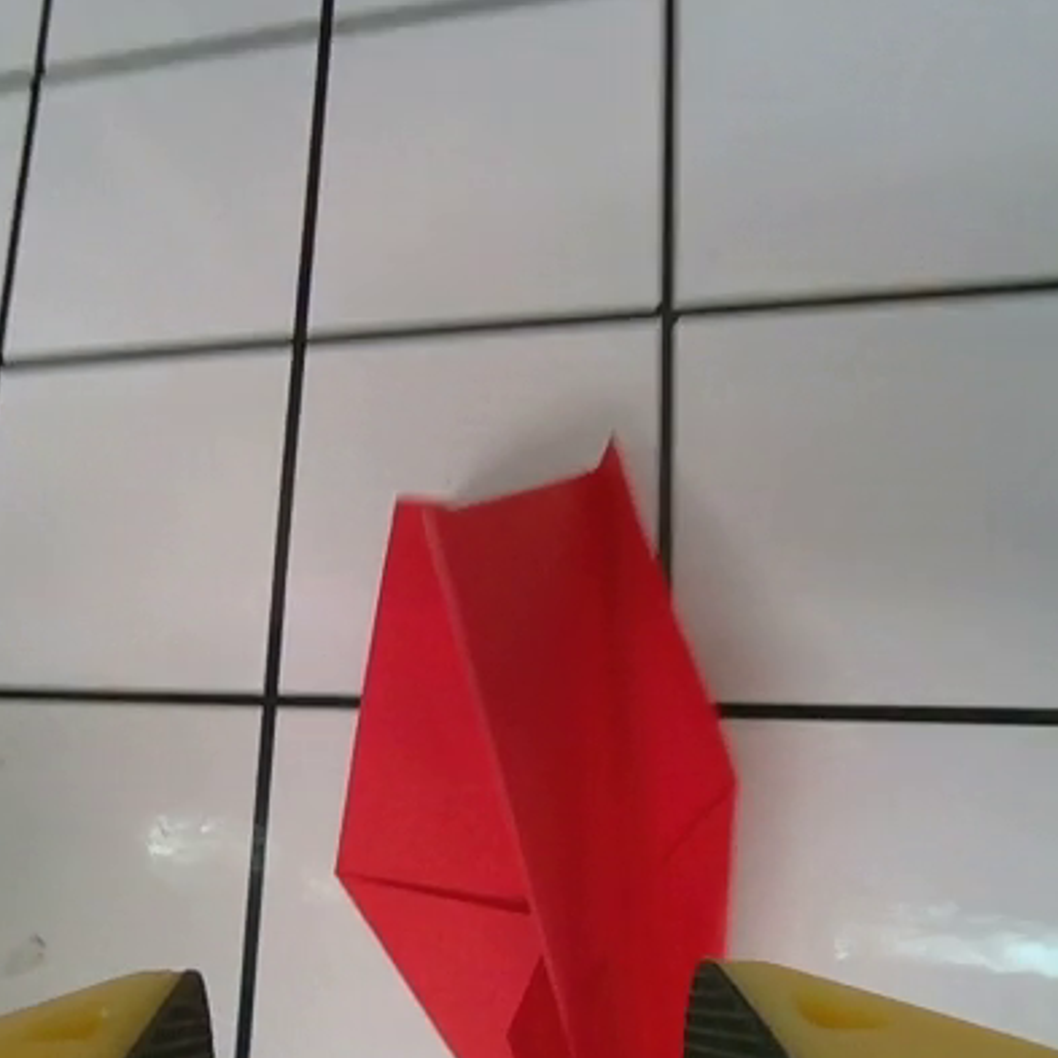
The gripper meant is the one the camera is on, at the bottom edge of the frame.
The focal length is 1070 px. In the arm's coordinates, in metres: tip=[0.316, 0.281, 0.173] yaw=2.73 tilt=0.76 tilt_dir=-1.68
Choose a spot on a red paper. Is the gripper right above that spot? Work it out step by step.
Red paper: at (542, 792)
Going straight down, the gripper lands at: (629, 955)
Offset right in the picture ≈ -0.013 m
Offset up in the picture ≈ 0.033 m
Picture right, in the arm's axes = (cos(yaw), sin(yaw)) = (cos(2.73), sin(2.73)) = (-0.916, 0.400)
Picture up, in the arm's axes = (-sin(yaw), cos(yaw)) = (-0.400, -0.916)
Move = offset right · picture right + offset up · picture up = -0.013 · (-0.916, 0.400) + 0.033 · (-0.400, -0.916) = (-0.001, -0.035) m
Target = tip + move = (0.316, 0.281) + (-0.001, -0.035) = (0.315, 0.246) m
Distance to move = √((-0.001)² + (-0.035)²) = 0.035 m
Lined up (within 0.02 m)? 0.035 ≥ 0.02, so no
